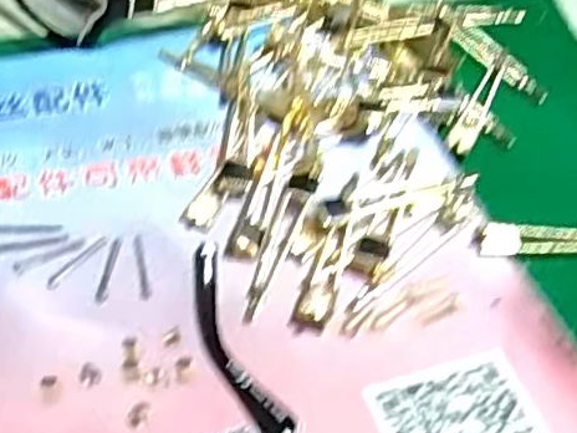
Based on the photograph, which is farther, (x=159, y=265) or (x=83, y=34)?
(x=83, y=34)

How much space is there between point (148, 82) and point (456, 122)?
12.5cm

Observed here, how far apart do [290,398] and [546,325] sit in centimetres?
8.9

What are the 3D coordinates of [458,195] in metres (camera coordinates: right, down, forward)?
(0.062, -0.008, 0.304)

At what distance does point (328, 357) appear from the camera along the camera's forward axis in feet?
0.857

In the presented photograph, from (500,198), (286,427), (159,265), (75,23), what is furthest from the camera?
(75,23)

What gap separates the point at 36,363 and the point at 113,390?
2.5 cm

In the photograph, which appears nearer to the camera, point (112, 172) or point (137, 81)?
point (112, 172)

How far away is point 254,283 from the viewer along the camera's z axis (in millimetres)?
273

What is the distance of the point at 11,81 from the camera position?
312 millimetres

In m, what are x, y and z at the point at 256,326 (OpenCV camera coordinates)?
(-0.011, 0.036, 0.266)

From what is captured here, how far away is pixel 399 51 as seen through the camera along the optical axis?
352 mm

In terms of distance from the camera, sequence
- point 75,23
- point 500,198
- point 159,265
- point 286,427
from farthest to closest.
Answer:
1. point 75,23
2. point 500,198
3. point 159,265
4. point 286,427

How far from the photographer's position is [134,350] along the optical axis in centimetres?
25.3

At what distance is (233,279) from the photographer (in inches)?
10.78

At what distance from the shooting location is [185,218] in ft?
0.932

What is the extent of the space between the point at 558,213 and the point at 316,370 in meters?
0.114

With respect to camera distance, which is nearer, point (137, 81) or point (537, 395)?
point (537, 395)

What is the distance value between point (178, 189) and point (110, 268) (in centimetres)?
4.3

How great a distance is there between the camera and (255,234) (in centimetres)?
28.5

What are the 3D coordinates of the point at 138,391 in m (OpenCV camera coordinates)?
(-0.046, 0.054, 0.245)

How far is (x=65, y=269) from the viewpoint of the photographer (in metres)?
0.262

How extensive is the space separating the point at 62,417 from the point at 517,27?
0.269m
